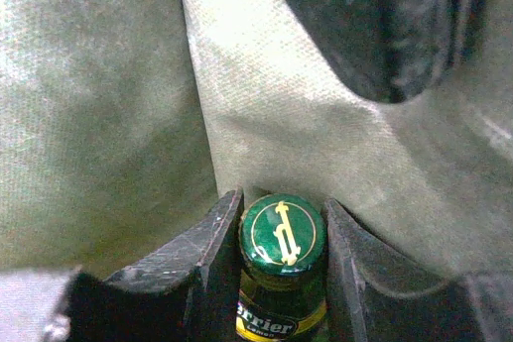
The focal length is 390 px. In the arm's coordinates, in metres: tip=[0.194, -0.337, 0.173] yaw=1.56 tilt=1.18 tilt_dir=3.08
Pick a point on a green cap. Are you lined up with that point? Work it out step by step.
Green cap: pixel (283, 233)
Where the gripper would land if lowered straight down: (283, 206)
Offset right in the picture ≈ -0.004 m
Offset up in the picture ≈ -0.013 m
Picture right, in the arm's axes = (cos(yaw), sin(yaw)) = (cos(1.56), sin(1.56)) = (0.011, 1.000)
Picture up, in the arm's axes = (-sin(yaw), cos(yaw)) = (-1.000, 0.011)
Move = offset right × picture right + offset up × picture up = -0.004 × (0.011, 1.000) + (-0.013) × (-1.000, 0.011) = (0.013, -0.004) m
New position = tip + move = (0.194, -0.337) + (0.013, -0.004) = (0.207, -0.341) m
Distance to move = √(0.013² + (-0.004)²) = 0.014 m
Lined up (within 0.02 m)? 0.014 < 0.02, so yes
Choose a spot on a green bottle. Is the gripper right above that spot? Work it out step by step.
Green bottle: pixel (281, 312)
Where the gripper would land if lowered straight down: (283, 206)
Offset right in the picture ≈ -0.002 m
Offset up in the picture ≈ -0.037 m
Picture right, in the arm's axes = (cos(yaw), sin(yaw)) = (cos(1.56), sin(1.56)) = (0.011, 1.000)
Picture up, in the arm's axes = (-sin(yaw), cos(yaw)) = (-1.000, 0.011)
Move = offset right × picture right + offset up × picture up = -0.002 × (0.011, 1.000) + (-0.037) × (-1.000, 0.011) = (0.037, -0.002) m
New position = tip + move = (0.194, -0.337) + (0.037, -0.002) = (0.231, -0.339) m
Distance to move = √(0.037² + (-0.002)²) = 0.037 m
Lined up (within 0.02 m)? 0.037 ≥ 0.02, so no
